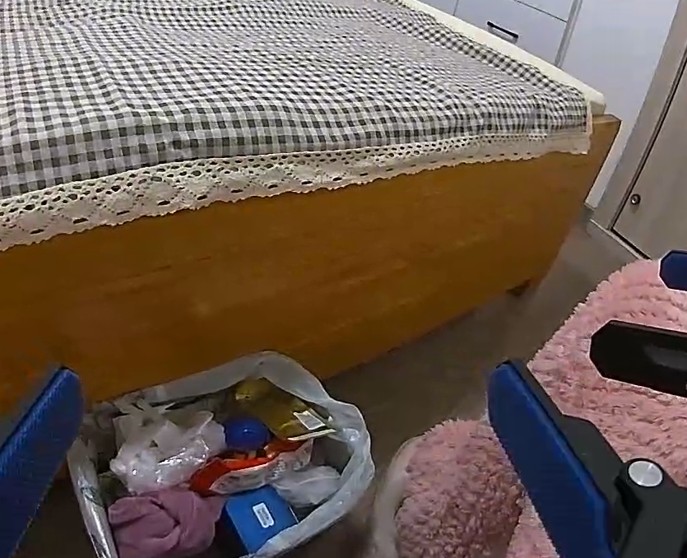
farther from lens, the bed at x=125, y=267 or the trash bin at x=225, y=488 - the trash bin
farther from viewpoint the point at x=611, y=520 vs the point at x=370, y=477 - the point at x=370, y=477
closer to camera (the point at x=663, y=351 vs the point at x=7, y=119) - the point at x=663, y=351
